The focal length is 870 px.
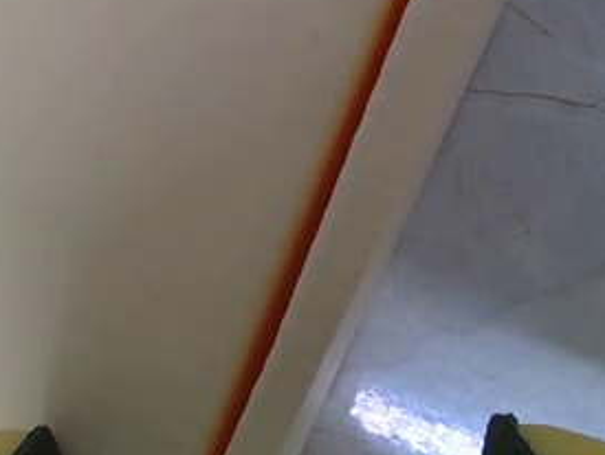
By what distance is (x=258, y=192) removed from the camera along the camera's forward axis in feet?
0.266

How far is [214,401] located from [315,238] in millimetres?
20

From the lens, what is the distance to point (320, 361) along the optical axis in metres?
0.087

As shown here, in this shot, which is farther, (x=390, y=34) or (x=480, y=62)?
(x=480, y=62)

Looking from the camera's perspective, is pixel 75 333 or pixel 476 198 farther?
pixel 476 198

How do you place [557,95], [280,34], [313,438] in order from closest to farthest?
1. [280,34]
2. [557,95]
3. [313,438]

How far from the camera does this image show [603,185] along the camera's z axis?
0.347 feet

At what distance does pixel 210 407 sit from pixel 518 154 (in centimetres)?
4.9

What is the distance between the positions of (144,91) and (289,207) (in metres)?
0.018

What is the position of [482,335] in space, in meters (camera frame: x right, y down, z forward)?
(0.023, 0.014, 0.116)

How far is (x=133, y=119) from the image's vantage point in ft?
0.267

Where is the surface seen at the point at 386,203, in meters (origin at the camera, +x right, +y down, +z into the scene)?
(0.008, -0.002, 0.083)

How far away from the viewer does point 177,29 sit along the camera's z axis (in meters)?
0.079

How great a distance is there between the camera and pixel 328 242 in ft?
0.272

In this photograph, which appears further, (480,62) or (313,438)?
(313,438)

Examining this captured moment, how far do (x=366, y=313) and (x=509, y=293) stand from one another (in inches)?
0.77

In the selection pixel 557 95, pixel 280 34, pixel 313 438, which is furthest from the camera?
pixel 313 438

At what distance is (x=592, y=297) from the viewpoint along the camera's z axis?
0.361ft

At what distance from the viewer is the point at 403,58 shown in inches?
3.10

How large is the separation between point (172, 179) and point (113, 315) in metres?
0.016

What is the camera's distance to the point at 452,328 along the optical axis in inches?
4.62

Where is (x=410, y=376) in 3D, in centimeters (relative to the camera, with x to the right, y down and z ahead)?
(1.5, 2.0, 12.1)
